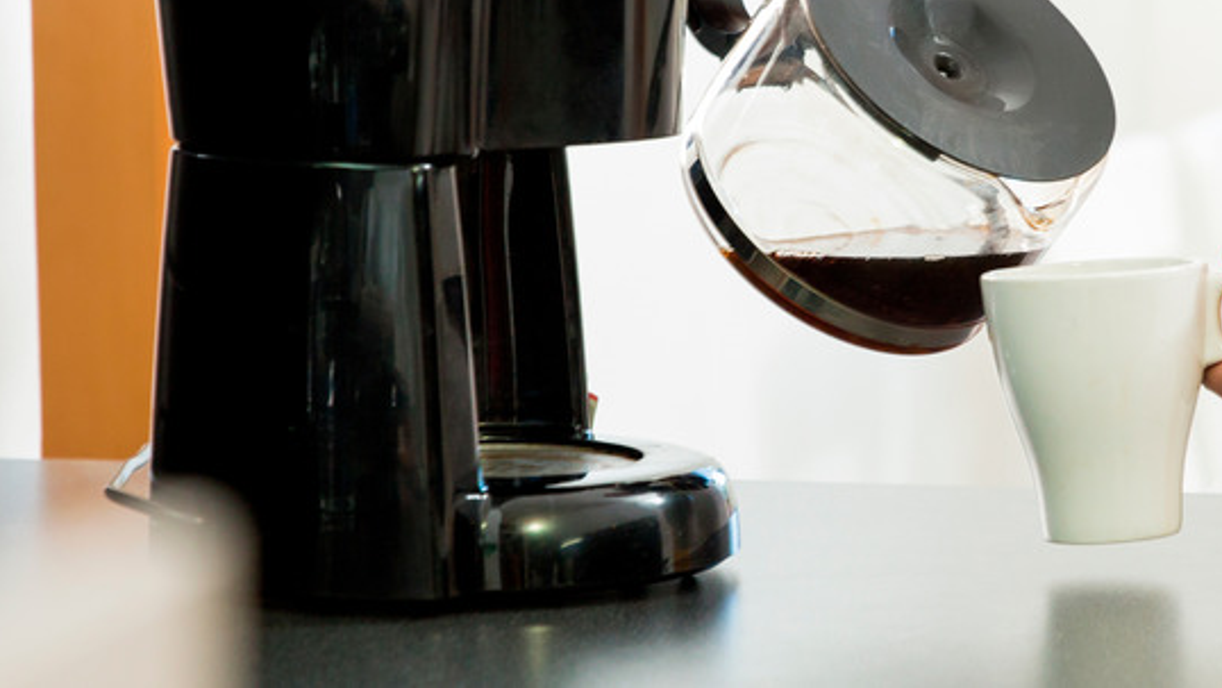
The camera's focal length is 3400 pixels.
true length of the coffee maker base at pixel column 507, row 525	219 millimetres.
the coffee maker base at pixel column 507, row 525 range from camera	1186 millimetres.
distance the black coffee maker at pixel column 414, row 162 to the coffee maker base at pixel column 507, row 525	131 millimetres.
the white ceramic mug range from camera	1189 millimetres.
